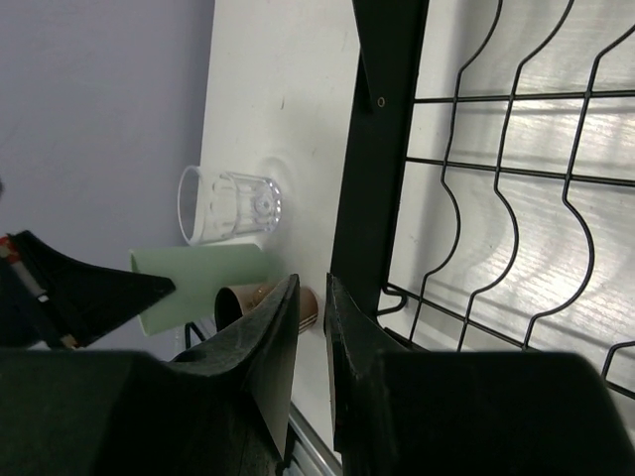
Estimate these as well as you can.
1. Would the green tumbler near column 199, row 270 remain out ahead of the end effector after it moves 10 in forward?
Nope.
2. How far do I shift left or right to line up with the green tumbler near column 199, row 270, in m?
Left by 0.122 m.
